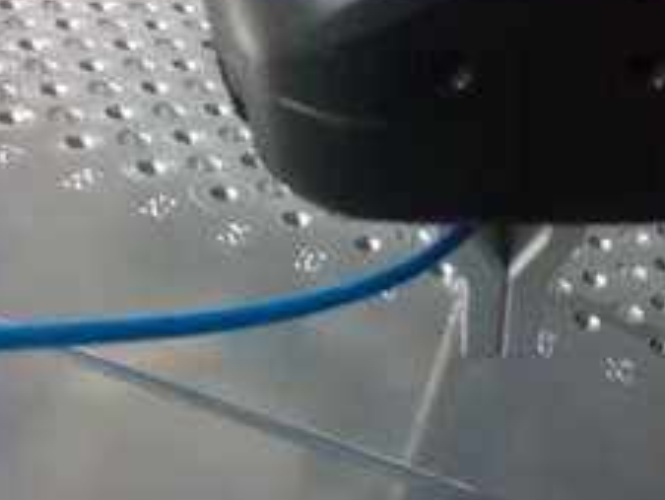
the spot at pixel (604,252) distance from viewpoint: 251 mm
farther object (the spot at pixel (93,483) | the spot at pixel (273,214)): the spot at pixel (273,214)
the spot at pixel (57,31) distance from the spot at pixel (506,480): 206 mm
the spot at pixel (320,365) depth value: 193 mm
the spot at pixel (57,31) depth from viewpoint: 297 mm
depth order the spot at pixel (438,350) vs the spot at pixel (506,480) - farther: the spot at pixel (438,350)
